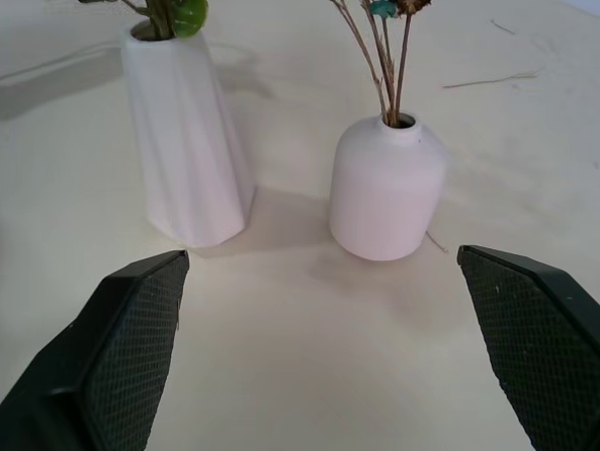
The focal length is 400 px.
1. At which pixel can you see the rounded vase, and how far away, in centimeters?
388,184, 22.1 cm
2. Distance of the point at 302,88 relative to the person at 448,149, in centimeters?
The camera can't see the person from here.
